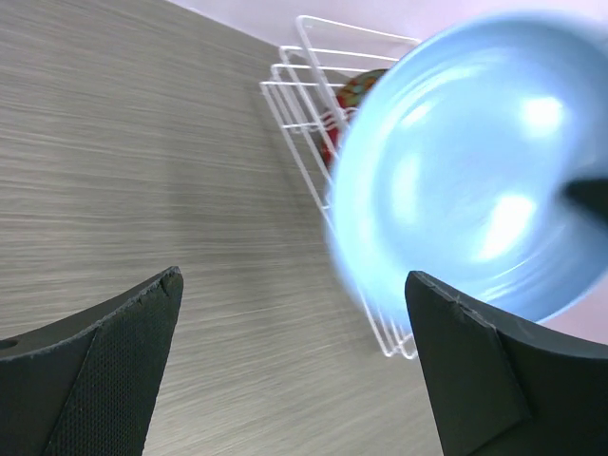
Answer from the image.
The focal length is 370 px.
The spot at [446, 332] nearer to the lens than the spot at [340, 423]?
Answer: Yes.
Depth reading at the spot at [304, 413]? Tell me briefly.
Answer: Approximately 36.5 cm.
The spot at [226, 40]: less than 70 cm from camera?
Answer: Yes.
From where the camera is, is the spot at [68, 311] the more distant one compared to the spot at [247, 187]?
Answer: No.
